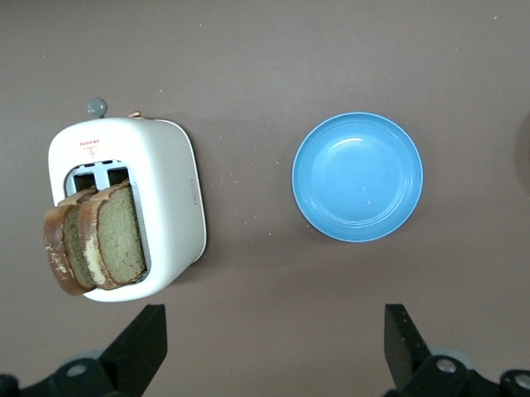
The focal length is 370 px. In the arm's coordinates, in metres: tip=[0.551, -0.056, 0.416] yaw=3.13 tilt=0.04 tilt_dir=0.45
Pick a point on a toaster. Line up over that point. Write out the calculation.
Toaster: at (164, 187)
Where the gripper would land: (304, 182)
Offset right in the image ≈ -0.169 m
Offset up in the image ≈ 0.015 m
Image right, in the arm's axes = (cos(yaw), sin(yaw)) = (cos(3.13), sin(3.13)) = (-1.000, 0.012)
Image up, in the arm's axes = (-sin(yaw), cos(yaw)) = (-0.012, -1.000)
Move = offset right * image right + offset up * image up = -0.169 * (-1.000, 0.012) + 0.015 * (-0.012, -1.000) = (0.169, -0.017) m
Goal = tip + move = (0.551, -0.056) + (0.169, -0.017) = (0.720, -0.073) m
Distance to move = sqrt(0.169^2 + (-0.017)^2) = 0.170 m
Lined up before the move (within 0.02 m)? 0.170 >= 0.02, so no
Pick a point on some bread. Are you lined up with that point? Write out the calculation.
Bread: at (97, 244)
Where the gripper would land: (304, 182)
Offset right in the image ≈ -0.206 m
Offset up in the image ≈ -0.030 m
Image right, in the arm's axes = (cos(yaw), sin(yaw)) = (cos(3.13), sin(3.13)) = (-1.000, 0.012)
Image up, in the arm's axes = (-sin(yaw), cos(yaw)) = (-0.012, -1.000)
Move = offset right * image right + offset up * image up = -0.206 * (-1.000, 0.012) + (-0.030) * (-0.012, -1.000) = (0.206, 0.028) m
Goal = tip + move = (0.551, -0.056) + (0.206, 0.028) = (0.757, -0.028) m
Distance to move = sqrt(0.206^2 + 0.028^2) = 0.208 m
Lined up (within 0.02 m)? 0.208 >= 0.02, so no
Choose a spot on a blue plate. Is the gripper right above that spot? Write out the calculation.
Blue plate: at (356, 177)
Where the gripper would land: (304, 182)
Offset right in the image ≈ 0.081 m
Offset up in the image ≈ 0.008 m
Image right, in the arm's axes = (cos(yaw), sin(yaw)) = (cos(3.13), sin(3.13)) = (-1.000, 0.012)
Image up, in the arm's axes = (-sin(yaw), cos(yaw)) = (-0.012, -1.000)
Move = offset right * image right + offset up * image up = 0.081 * (-1.000, 0.012) + 0.008 * (-0.012, -1.000) = (-0.081, -0.007) m
Goal = tip + move = (0.551, -0.056) + (-0.081, -0.007) = (0.470, -0.063) m
Distance to move = sqrt((-0.081)^2 + (-0.007)^2) = 0.081 m
Lined up (within 0.02 m)? 0.081 >= 0.02, so no
